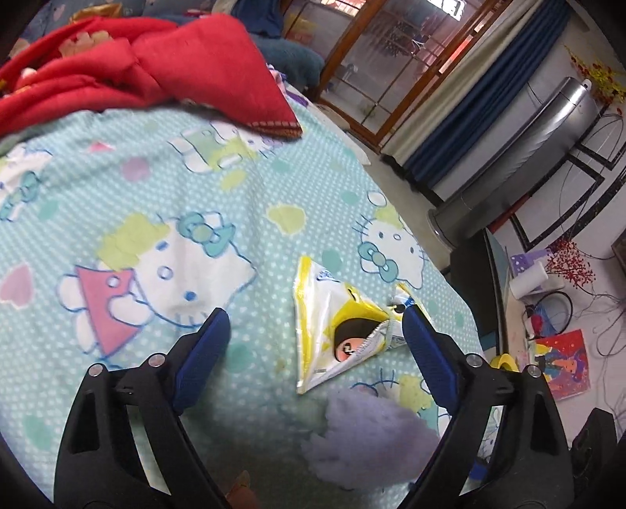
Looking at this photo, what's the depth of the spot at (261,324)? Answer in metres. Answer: Maybe 0.13 m.
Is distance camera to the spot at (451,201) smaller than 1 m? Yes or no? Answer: no
